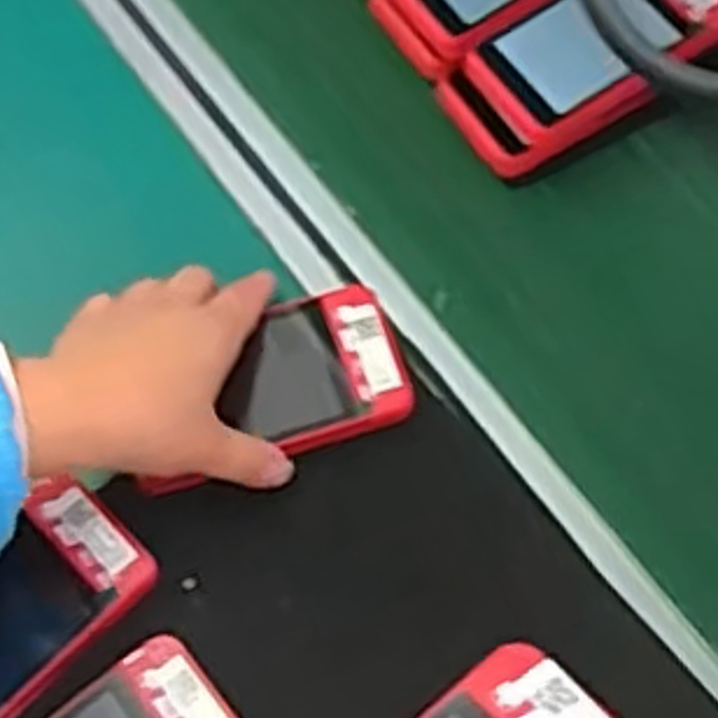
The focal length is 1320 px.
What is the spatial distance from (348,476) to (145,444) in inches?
4.22

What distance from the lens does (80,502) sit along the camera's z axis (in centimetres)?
54.0

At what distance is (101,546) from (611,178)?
0.311 metres

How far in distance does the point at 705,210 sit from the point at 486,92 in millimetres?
130

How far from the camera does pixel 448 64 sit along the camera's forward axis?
2.083 ft

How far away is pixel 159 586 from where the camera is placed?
54.2 centimetres

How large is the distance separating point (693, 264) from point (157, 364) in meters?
0.299

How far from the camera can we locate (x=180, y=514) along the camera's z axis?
558mm

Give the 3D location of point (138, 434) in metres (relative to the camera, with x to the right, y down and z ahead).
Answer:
(-0.080, 0.027, 0.482)

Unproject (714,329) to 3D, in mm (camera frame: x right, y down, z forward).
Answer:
(177, -15, 659)

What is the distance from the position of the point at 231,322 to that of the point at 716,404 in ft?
0.852

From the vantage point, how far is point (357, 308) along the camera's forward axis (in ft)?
1.883

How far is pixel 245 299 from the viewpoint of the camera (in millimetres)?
562

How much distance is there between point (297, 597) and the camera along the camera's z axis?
21.46 inches

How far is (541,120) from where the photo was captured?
2.003 feet

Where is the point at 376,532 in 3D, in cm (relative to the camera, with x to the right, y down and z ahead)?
(0.7, 7.2, 55.6)

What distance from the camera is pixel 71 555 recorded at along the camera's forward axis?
530mm
